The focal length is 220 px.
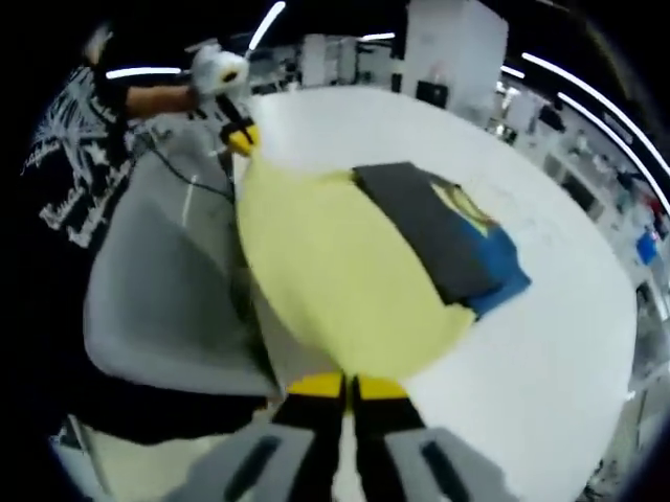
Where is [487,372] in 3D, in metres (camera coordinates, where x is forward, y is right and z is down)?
(0.185, 0.157, 0.112)

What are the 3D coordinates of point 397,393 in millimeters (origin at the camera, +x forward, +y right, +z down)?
(91, 25, 59)

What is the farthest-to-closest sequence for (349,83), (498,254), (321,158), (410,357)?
(349,83) → (321,158) → (498,254) → (410,357)

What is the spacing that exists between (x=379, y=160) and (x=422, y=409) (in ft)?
1.507

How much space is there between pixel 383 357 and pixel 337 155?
42.9 cm

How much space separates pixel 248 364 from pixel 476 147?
877mm

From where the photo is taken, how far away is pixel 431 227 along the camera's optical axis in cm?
30.2

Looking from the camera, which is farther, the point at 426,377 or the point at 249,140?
the point at 249,140

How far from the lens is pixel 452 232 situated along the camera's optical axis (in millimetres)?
300

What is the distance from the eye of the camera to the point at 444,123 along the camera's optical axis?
74.1cm

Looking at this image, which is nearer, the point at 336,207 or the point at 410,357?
the point at 410,357

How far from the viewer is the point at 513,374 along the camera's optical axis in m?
0.180

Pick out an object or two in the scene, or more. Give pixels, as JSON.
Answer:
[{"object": "black printed shirt", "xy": [74, 146]}, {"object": "pale yellow garment", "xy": [335, 272]}, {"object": "grey mesh chair", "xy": [168, 304]}]

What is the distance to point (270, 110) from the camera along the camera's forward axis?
30.99 inches

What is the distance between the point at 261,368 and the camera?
190 mm

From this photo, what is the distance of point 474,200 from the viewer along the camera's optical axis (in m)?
0.368

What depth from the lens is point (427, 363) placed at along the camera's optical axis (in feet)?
0.610

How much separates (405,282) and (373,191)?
17.9 cm
